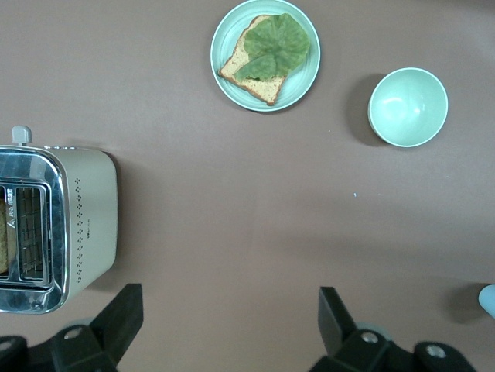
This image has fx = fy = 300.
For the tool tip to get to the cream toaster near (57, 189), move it 10.5 in left, 1.5 in up and 10.5 in forward.
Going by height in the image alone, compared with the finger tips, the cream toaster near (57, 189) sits higher.
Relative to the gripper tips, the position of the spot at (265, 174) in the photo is higher.
